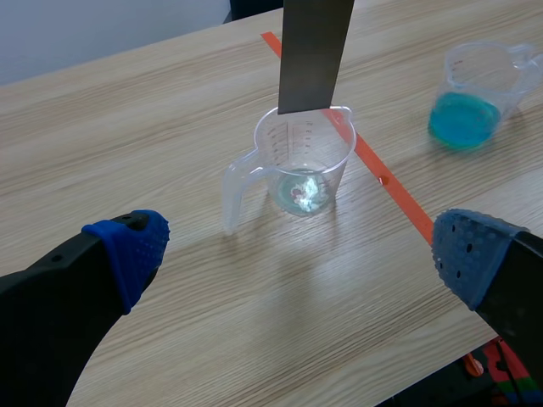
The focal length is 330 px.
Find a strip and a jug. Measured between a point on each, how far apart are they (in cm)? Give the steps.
Strip: pixel (419, 218), depth ≈ 35.1 cm
Jug: pixel (300, 153), depth ≈ 37.7 cm
Offset across the image ≈ 14.4 cm
Depth offset = 37.7 - 35.1 = 2.6 cm
Straight-line distance = sqrt(offset across the image^2 + depth offset^2) = sqrt(14.4^2 + 2.6^2) = 14.6 cm
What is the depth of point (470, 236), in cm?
9.2
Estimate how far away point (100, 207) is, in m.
0.381
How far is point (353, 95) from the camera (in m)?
0.463
